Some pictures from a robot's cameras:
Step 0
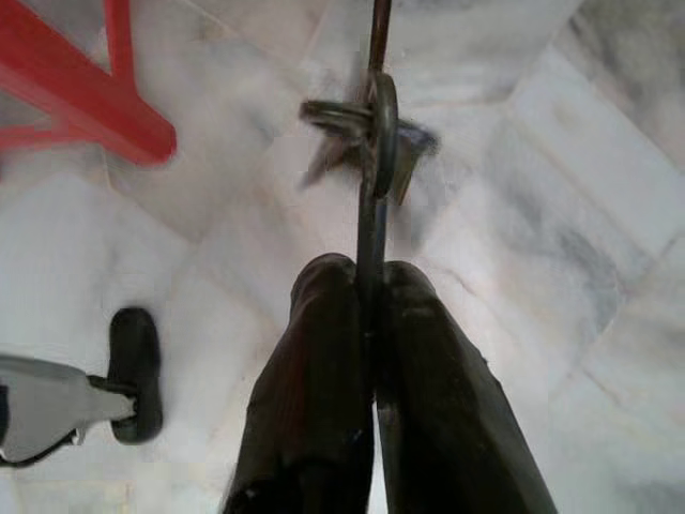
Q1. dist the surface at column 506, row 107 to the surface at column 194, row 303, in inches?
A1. approximately 22.7 inches

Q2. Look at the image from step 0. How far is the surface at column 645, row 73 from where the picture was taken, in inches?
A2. approximately 26.4 inches

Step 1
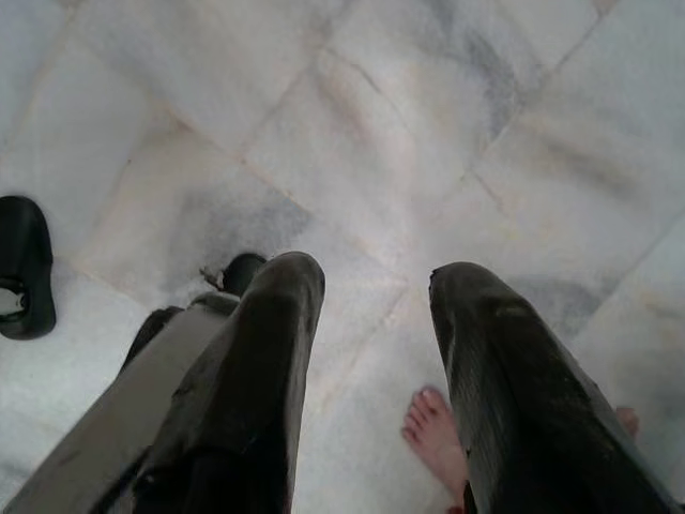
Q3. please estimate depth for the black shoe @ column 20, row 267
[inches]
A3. approximately 22.0 inches

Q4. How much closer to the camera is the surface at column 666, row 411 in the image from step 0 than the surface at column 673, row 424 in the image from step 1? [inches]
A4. 7.2 inches

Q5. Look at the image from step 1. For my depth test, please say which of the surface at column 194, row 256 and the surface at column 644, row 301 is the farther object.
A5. the surface at column 644, row 301

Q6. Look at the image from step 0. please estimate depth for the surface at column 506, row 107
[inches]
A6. approximately 26.5 inches

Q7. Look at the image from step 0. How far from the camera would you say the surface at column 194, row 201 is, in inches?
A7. approximately 26.6 inches

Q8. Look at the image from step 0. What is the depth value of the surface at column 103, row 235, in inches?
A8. approximately 26.7 inches

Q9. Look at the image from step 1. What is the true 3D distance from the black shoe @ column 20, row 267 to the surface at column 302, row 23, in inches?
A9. approximately 20.0 inches

